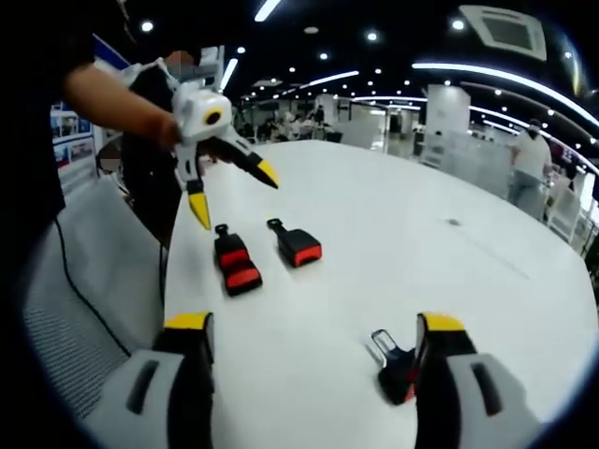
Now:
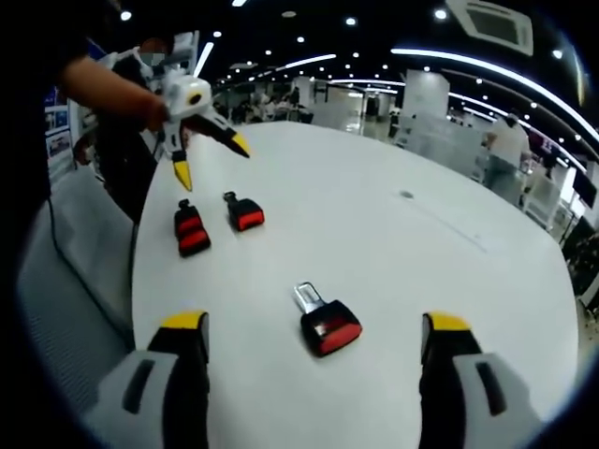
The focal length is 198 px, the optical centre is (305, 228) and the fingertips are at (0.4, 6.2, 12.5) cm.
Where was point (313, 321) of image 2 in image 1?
[393, 372]
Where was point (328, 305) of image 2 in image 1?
[405, 353]
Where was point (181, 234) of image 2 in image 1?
[225, 269]
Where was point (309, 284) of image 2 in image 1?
[384, 332]
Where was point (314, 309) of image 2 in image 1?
[393, 359]
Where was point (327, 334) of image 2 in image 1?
[409, 384]
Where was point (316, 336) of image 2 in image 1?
[397, 386]
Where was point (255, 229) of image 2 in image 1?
[311, 265]
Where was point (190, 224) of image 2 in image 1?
[234, 256]
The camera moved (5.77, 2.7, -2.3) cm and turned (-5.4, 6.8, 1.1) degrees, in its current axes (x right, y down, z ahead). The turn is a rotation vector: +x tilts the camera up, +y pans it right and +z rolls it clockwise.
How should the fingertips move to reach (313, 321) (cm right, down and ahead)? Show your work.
In image 1: (393, 372)
Lens distortion: too large to triangulate
Estimated depth ≈ 17.5 cm
Right of the camera ≈ 0.7 cm
Down from the camera ≈ 8.9 cm
Offset = (right, down, depth) - fingertips = (0.7, 8.9, 17.5) - (0.4, 6.2, 12.5) = (0.3, 2.7, 5.0) cm
Between the fingers? no
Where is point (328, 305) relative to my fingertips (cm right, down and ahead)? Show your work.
In image 1: (405, 353)
Lens distortion: too large to triangulate
Estimated depth ≈ 19.0 cm
Right of the camera ≈ 2.3 cm
Down from the camera ≈ 7.8 cm
Offset = (right, down, depth) - fingertips = (2.3, 7.8, 19.0) - (0.4, 6.2, 12.5) = (1.9, 1.6, 6.5) cm
Between the fingers? no
